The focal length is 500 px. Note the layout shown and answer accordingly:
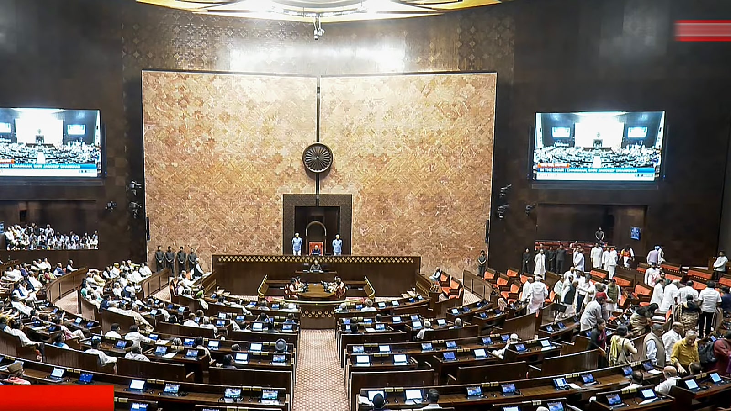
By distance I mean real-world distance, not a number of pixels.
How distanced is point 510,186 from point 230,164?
12.0m

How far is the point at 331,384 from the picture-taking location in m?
9.58

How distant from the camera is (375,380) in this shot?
26.5 feet

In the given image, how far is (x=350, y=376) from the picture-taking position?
8.46m

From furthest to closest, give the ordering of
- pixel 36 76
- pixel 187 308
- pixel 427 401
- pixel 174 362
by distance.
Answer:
pixel 36 76, pixel 187 308, pixel 174 362, pixel 427 401

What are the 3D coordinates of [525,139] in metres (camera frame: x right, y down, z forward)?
(6.81, -2.80, 21.30)

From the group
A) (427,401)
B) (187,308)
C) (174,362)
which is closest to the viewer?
(427,401)

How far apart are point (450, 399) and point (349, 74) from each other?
55.0 ft

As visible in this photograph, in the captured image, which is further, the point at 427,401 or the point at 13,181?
the point at 13,181

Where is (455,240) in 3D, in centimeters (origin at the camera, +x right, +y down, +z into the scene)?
(391, 152, 2173)

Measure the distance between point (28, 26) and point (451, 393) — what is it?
71.8 ft

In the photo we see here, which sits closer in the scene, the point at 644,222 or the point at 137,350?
the point at 137,350

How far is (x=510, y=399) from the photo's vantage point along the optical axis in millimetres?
6984

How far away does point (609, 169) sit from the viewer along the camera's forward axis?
2069cm

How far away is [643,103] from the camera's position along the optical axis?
20.3 m

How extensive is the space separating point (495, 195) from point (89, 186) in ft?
56.9

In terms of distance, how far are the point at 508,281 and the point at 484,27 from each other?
10.9m

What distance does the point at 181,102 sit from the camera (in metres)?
20.9

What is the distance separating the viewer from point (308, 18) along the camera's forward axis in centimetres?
2088

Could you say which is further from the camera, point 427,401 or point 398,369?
point 398,369

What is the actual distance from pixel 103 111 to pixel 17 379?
16.7m

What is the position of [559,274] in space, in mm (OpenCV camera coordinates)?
(7684, 2724, 19781)

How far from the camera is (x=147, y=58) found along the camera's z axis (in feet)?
68.9
